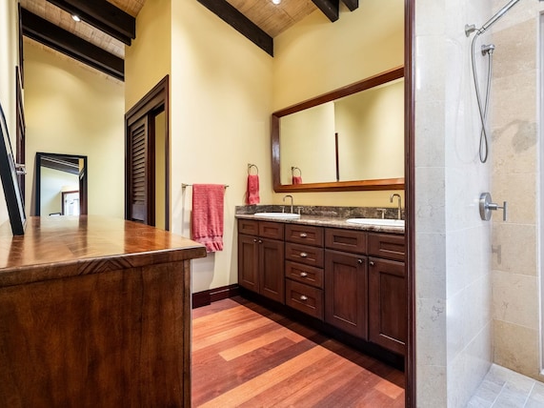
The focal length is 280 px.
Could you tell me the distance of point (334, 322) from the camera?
208 cm

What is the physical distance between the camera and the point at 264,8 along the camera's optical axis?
10.00 ft

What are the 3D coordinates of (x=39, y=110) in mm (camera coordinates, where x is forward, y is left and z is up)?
(4565, 3744, 1512)

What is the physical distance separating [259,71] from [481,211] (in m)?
2.71

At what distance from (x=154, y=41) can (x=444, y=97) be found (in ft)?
9.82

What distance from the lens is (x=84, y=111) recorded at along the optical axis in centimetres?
500

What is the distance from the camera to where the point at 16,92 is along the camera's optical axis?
2359 millimetres

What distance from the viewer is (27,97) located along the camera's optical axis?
444cm

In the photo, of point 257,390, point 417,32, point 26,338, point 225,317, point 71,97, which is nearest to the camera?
point 26,338

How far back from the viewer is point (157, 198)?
3457 mm

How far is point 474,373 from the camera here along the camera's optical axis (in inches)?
60.4

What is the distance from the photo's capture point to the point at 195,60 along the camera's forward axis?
2.82 metres

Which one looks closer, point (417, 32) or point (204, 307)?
point (417, 32)

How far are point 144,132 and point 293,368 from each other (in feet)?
10.4

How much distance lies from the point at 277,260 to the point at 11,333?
2.17 metres

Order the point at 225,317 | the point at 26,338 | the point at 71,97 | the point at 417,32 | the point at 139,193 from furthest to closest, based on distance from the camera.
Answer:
1. the point at 71,97
2. the point at 139,193
3. the point at 225,317
4. the point at 417,32
5. the point at 26,338

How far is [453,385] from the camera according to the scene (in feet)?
4.27

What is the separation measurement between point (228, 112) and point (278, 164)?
0.82 metres

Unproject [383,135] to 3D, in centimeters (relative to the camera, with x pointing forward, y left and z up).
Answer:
(242, -95, 58)

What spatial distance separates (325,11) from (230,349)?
296cm

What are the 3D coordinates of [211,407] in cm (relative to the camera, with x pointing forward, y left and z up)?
(144, 30, -103)

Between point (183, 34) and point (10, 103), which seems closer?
point (10, 103)

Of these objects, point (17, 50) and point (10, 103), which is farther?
point (17, 50)
